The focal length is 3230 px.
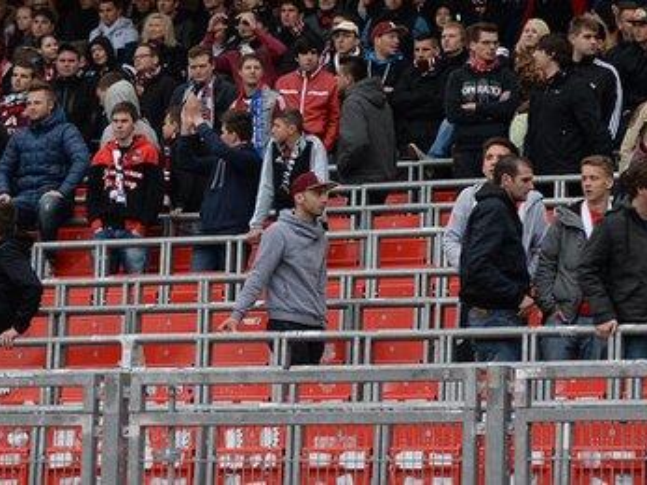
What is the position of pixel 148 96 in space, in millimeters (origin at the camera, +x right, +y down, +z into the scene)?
(-1325, -1107, 24389)

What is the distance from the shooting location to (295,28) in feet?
82.6

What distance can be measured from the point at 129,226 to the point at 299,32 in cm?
350

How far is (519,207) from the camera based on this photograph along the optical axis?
731 inches

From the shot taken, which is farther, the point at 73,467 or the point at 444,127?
the point at 444,127

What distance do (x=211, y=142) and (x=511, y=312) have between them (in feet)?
13.2

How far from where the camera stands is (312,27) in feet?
83.1

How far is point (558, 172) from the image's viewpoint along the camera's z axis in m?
20.8

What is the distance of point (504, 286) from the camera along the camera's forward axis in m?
17.8

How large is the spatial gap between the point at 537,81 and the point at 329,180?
6.55 ft

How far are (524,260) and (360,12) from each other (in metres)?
8.22

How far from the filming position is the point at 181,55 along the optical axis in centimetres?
2558

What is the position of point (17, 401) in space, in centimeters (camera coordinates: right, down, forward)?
(-174, 91, 1830)

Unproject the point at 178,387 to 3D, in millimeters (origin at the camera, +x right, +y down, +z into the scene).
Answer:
(-688, 684, 15265)

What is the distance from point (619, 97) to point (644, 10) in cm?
140

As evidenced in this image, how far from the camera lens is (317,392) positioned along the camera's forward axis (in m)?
18.6

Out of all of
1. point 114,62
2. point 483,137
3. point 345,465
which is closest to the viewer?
point 345,465

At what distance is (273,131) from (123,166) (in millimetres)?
1376

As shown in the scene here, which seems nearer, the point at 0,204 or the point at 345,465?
the point at 345,465

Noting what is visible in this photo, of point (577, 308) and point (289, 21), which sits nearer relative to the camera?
point (577, 308)

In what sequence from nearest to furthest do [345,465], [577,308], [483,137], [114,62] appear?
1. [345,465]
2. [577,308]
3. [483,137]
4. [114,62]

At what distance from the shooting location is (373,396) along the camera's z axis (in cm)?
1755

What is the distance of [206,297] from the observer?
20507 millimetres
